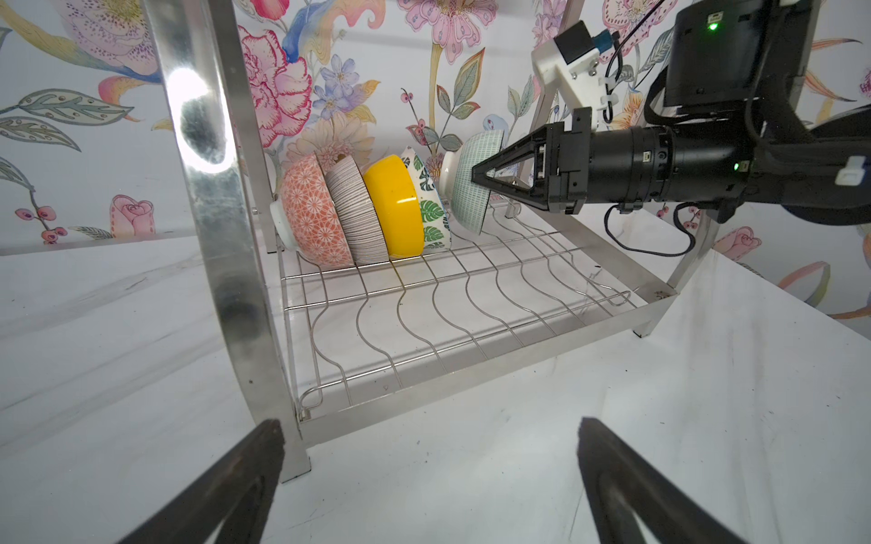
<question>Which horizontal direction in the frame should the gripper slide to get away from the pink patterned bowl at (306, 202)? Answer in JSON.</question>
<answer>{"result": "right"}</answer>
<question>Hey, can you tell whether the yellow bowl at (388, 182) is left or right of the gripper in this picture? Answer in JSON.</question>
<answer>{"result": "left"}</answer>
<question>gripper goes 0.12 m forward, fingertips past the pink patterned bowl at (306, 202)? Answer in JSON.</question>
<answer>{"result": false}</answer>
